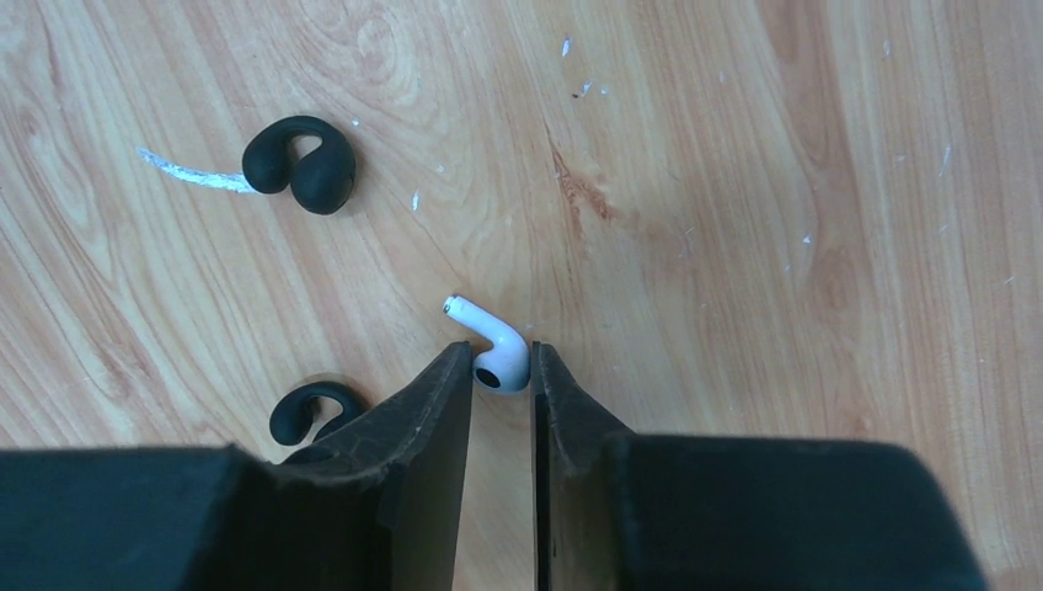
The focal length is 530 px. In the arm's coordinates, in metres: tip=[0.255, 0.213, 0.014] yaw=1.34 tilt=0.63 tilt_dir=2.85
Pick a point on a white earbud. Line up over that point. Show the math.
White earbud: at (490, 337)
Going straight down, the gripper lands at: (495, 356)
Gap right in the image ≈ -0.001 m
Gap up in the image ≈ 0.006 m
Image right, in the arm's axes = (cos(yaw), sin(yaw)) = (cos(1.34), sin(1.34)) = (0.229, 0.973)
Image up, in the arm's axes = (-sin(yaw), cos(yaw)) = (-0.973, 0.229)
Move = gap right · image right + gap up · image up = -0.001 · (0.229, 0.973) + 0.006 · (-0.973, 0.229) = (-0.006, 0.000) m
New position = tip + move = (0.255, 0.213) + (-0.006, 0.000) = (0.249, 0.213) m
Length of the move = √((-0.006)² + 0.000²) = 0.006 m
Lined up before moving (within 0.02 m)? 0.006 < 0.02, so yes
